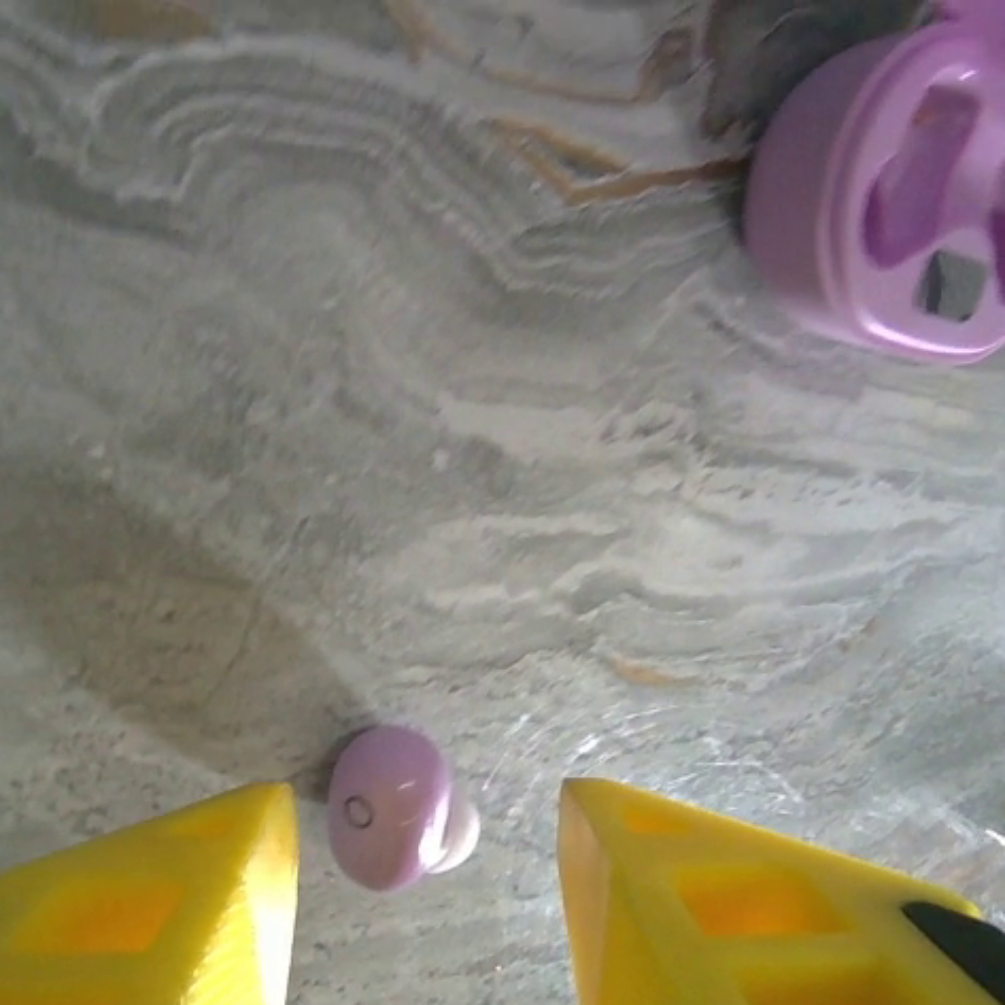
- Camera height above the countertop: 8.6 cm
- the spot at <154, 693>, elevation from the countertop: 0.0 cm
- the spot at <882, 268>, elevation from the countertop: 1.8 cm
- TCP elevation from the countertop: 2.2 cm
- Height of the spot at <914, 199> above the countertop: 1.6 cm
